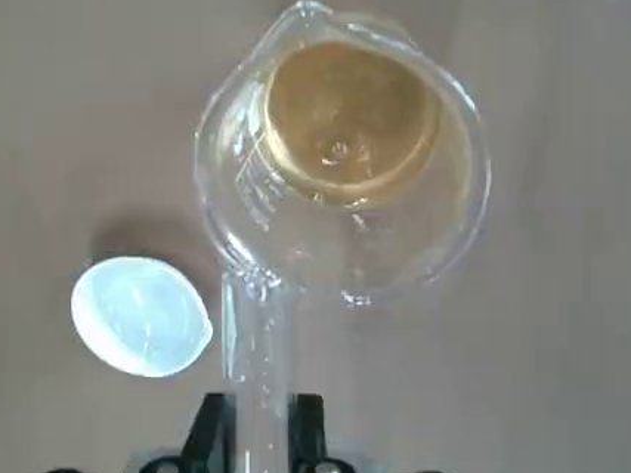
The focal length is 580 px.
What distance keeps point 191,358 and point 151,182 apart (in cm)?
8.7

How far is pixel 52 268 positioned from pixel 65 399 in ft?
0.30

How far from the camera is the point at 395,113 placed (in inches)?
8.92

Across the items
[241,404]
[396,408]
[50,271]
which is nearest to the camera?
[241,404]

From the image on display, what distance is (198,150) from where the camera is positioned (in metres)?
0.25

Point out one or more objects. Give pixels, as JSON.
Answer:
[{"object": "clear test tube", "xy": [257, 365]}]

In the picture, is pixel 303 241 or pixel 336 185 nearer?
pixel 336 185

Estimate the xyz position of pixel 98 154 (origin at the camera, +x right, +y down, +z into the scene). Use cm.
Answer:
(-10.0, -3.8, 25.9)

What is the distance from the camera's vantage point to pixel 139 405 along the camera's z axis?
1.081ft

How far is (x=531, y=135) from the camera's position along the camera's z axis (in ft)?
0.79

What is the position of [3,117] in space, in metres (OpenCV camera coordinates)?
(-0.142, -0.054, 0.254)

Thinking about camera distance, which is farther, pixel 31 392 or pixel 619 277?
pixel 31 392

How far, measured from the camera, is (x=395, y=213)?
0.26m

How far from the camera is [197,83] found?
0.24 m

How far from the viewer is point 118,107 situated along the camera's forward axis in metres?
0.25

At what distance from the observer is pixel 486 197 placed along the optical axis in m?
0.25

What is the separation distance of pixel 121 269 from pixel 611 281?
0.23m

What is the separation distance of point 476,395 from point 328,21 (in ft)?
0.67
